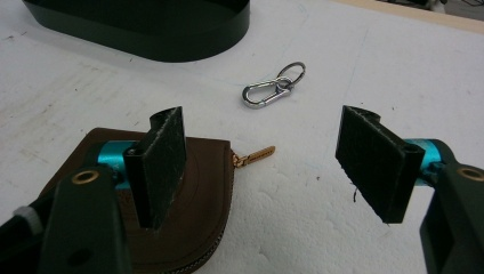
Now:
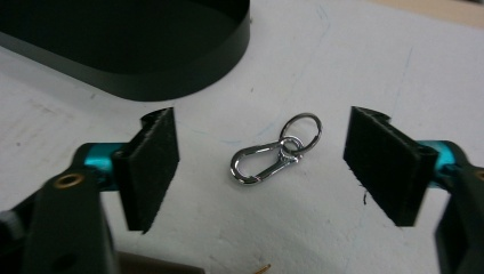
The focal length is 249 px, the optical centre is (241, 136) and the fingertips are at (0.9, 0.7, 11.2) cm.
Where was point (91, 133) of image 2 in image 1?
[133, 82]
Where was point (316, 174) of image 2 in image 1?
[303, 102]
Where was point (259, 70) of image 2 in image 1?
[258, 43]
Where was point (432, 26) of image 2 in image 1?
[381, 17]
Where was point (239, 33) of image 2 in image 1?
[242, 16]
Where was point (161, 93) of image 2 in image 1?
[185, 55]
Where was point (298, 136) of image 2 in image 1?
[289, 76]
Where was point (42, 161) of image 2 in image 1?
[96, 99]
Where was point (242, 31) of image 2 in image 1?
[244, 15]
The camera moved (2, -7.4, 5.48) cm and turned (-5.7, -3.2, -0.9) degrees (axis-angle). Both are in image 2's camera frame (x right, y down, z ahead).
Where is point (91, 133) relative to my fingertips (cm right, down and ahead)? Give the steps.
In image 1: (133, 82)
Lens distortion: small
Without the rotation = (133, 82) rotated by (5.7, 3.2, 0.9) degrees = (148, 55)
Disparity in y = 55 - 133 = -78 px
Pixels from centre = 55 - 136 = -81 px
Depth = (focal length · move down - pixels from centre · move ahead) / disparity = (249 · (-7.4) - (-81) · 5.48) / (-78) = (-1842.6 - (-443.88)) / (-78) = -1398.72 / (-78) = 17.9 cm
Right of the camera = (x - centre x) · depth / focal length = (91 - 241) · 17.9 / 249 = -10.8 cm
Down from the camera = (y - centre y) · depth / focal length = (133 - 136) · 17.9 / 249 = -0.2 cm
From the fingertips = (right, down, depth) - fingertips = (-10.8, -0.2, 17.9) - (0.9, 0.7, 11.2) = (-11.7, -0.9, 6.7) cm
If I closed now, would that point be between the fingertips? no
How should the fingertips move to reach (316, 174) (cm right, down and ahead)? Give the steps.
In image 1: (303, 102)
Lens distortion: small
Without the rotation = (303, 102) rotated by (5.7, 3.2, 0.9) degrees = (320, 77)
Disparity in y = 77 - 174 = -97 px
Pixels from centre = 77 - 136 = -59 px
Depth = (focal length · move down - pixels from centre · move ahead) / disparity = (249 · (-7.4) - (-59) · 5.48) / (-97) = (-1842.6 - (-323.32)) / (-97) = -1519.28 / (-97) = 15.7 cm
Right of the camera = (x - centre x) · depth / focal length = (316 - 241) · 15.7 / 249 = 4.7 cm
Down from the camera = (y - centre y) · depth / focal length = (174 - 136) · 15.7 / 249 = 2.4 cm
From the fingertips = (right, down, depth) - fingertips = (4.7, 2.4, 15.7) - (0.9, 0.7, 11.2) = (3.8, 1.7, 4.5) cm
If I closed now, would that point be between the fingertips? no
